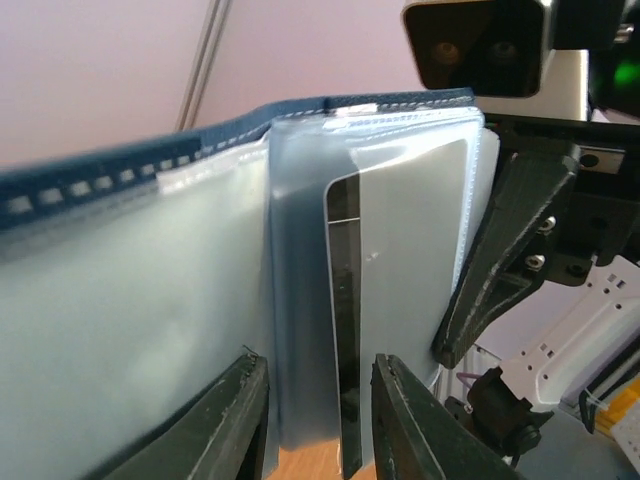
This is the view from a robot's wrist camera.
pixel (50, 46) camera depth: 54.3 cm
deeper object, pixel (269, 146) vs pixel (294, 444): pixel (294, 444)
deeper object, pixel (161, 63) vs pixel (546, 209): pixel (161, 63)
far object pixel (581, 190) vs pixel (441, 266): pixel (581, 190)
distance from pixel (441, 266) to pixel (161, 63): 78.2 cm
